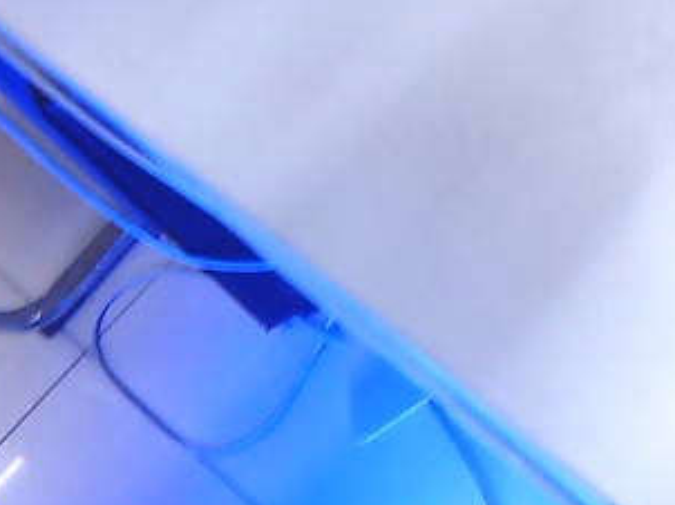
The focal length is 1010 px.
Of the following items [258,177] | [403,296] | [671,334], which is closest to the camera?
[671,334]

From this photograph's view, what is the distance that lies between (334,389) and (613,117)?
85.5cm

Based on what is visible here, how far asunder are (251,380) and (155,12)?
82.1cm

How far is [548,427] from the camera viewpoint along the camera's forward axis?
10.41 inches

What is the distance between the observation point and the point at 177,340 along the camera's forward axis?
47.95 inches

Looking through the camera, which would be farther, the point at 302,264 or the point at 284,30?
the point at 284,30

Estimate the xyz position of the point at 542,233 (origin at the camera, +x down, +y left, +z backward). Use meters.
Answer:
(-0.005, -0.059, -0.289)

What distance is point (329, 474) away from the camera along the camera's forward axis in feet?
3.572

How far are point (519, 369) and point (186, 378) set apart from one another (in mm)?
949

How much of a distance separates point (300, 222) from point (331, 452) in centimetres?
81.3

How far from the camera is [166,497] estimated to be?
1.139 m

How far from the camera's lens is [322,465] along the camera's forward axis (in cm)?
109.6

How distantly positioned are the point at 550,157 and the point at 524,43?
45 mm

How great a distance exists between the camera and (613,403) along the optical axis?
0.262 m

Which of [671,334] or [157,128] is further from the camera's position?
[157,128]

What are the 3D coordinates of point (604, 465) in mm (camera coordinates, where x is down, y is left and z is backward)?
(55, -68, -255)

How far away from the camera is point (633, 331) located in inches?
10.56

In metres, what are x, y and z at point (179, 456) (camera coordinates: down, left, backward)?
(0.221, 0.168, -1.154)

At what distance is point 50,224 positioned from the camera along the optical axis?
136.5cm

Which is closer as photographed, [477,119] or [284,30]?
[477,119]

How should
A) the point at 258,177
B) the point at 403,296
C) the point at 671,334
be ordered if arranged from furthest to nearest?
the point at 258,177 → the point at 403,296 → the point at 671,334

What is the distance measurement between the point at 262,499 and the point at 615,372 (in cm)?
87.9

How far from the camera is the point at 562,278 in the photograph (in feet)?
0.923
